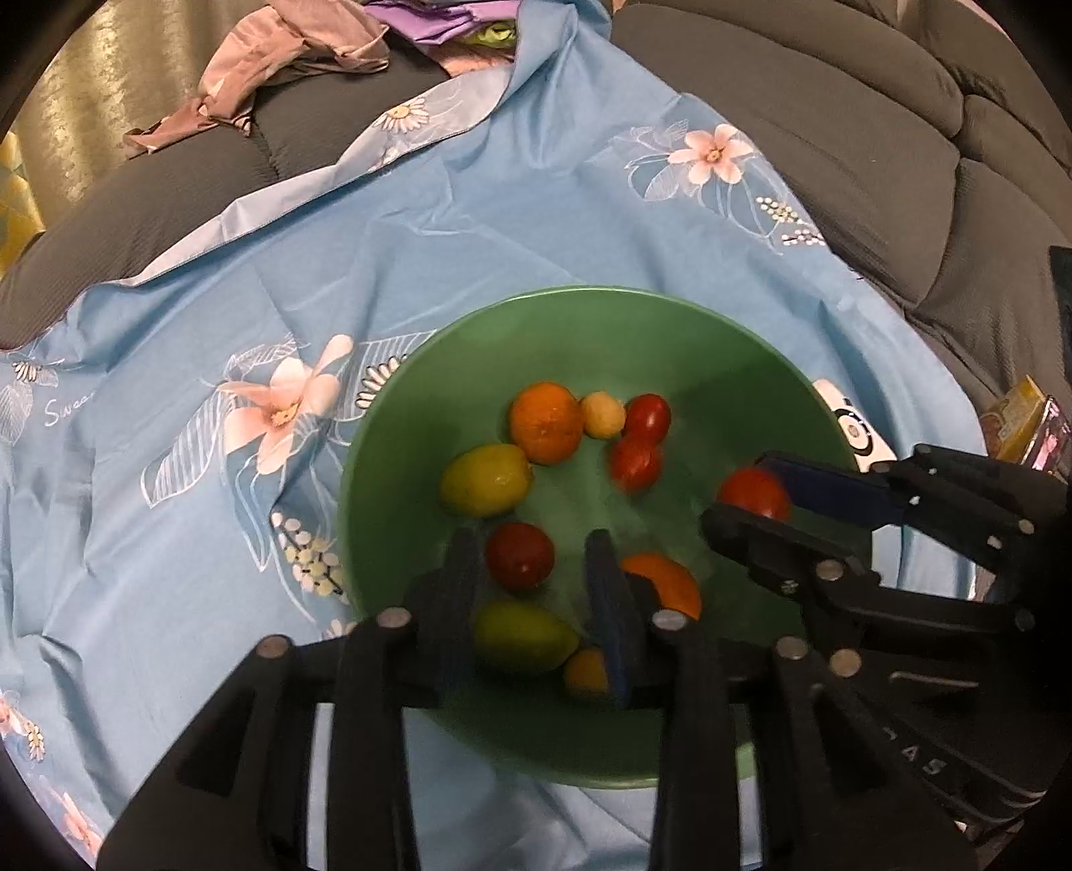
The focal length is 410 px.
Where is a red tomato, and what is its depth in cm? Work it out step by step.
Position in the image: (519, 551)
Opposite edges: (494, 530), (543, 579)
Size in pixels = sqrt((543 - 494)^2 + (579 - 530)^2) = 69 px
Actual size: about 3.0 cm
Depth = focal length * actual size / size in pixels = 410 * 3.0 / 69 = 17.8 cm
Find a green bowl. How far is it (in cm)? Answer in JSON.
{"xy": [738, 400], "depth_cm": 19.3}
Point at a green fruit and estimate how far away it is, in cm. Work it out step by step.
Position in the image: (489, 479)
Opposite edges: (445, 502), (527, 461)
Size in pixels = sqrt((527 - 445)^2 + (502 - 461)^2) = 92 px
Actual size: about 4.4 cm
Depth = focal length * actual size / size in pixels = 410 * 4.4 / 92 = 19.6 cm
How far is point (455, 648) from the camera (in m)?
0.072
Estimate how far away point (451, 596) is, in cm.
8.5
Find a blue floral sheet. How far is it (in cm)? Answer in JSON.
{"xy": [597, 155], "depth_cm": 44.5}
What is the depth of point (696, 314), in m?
0.183
